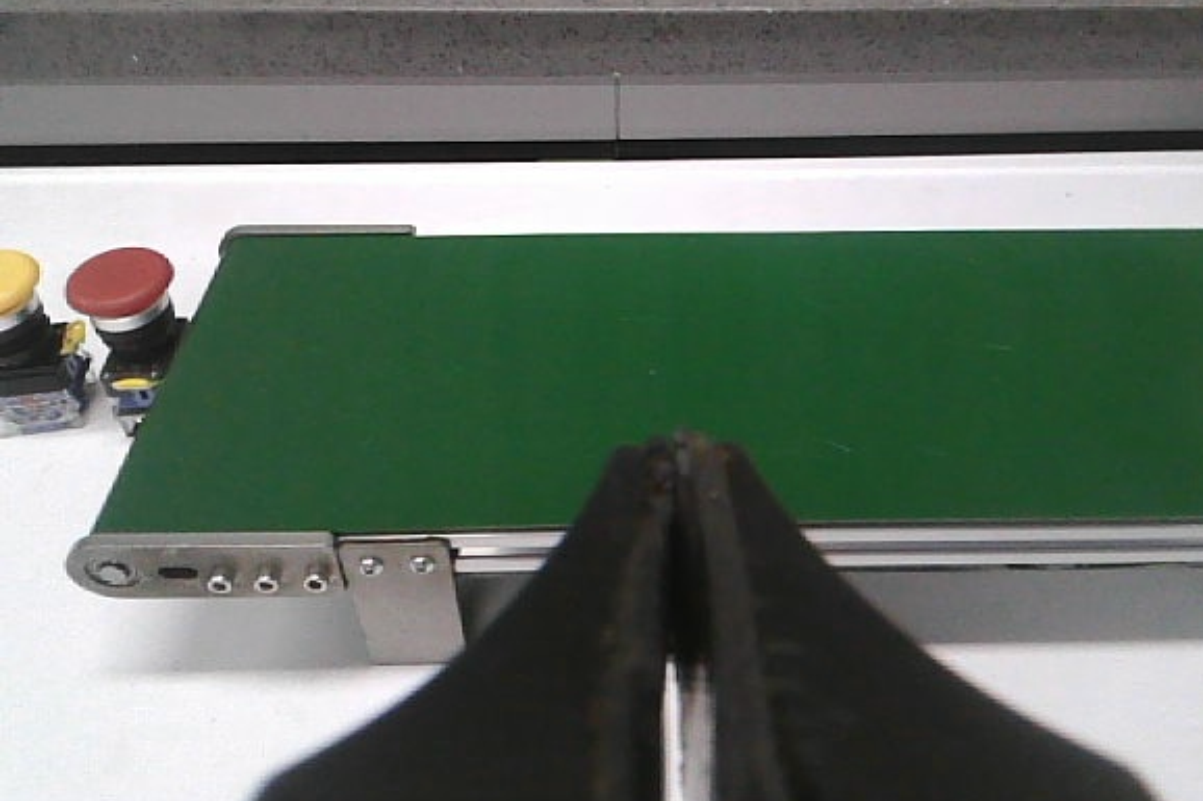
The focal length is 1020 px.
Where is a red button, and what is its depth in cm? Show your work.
Pixel: (121, 281)
Opposite edges: (67, 282), (169, 282)
Span in the image = 169 - 67 = 102 px
Actual span ≈ 3.7 cm
Distance = focal length × actual span / span in the image = 1020 × 3.7 / 102 = 37.0 cm
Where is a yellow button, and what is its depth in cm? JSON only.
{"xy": [21, 271], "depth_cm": 40.0}
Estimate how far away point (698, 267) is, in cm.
41.5
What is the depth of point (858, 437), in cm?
34.8
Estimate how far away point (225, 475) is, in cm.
33.2
